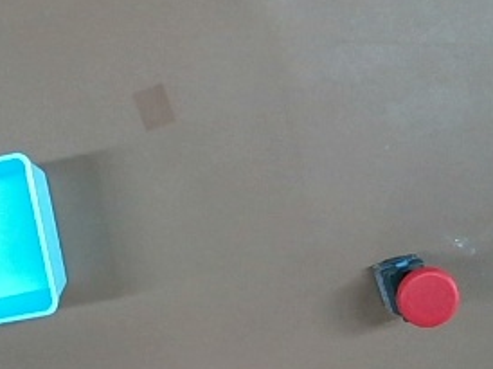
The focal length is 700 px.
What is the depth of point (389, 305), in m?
0.49
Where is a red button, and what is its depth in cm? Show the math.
Position in the image: (427, 292)
Edges: (396, 297), (459, 297)
Size in pixels = 459 - 396 = 63 px
Physical size ≈ 3.9 cm
Depth = focal length * physical size / size in pixels = 700 * 3.9 / 63 = 43.3 cm
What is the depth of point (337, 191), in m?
0.51
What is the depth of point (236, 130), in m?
0.51
